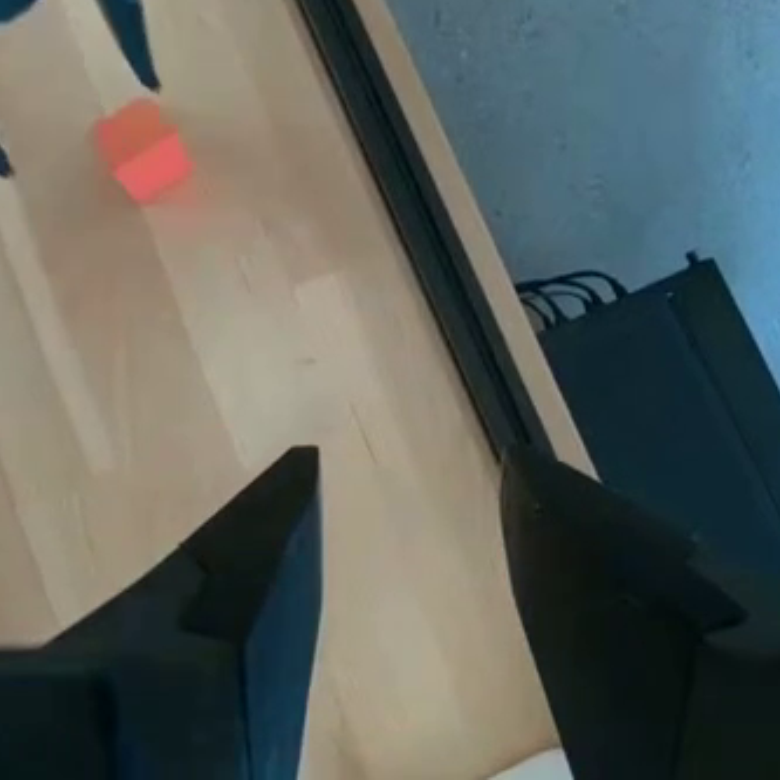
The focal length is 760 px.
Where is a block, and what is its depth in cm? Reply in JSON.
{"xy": [141, 148], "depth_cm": 30.4}
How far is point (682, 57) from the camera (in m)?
1.086
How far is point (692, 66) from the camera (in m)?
1.086
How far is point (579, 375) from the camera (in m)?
0.616
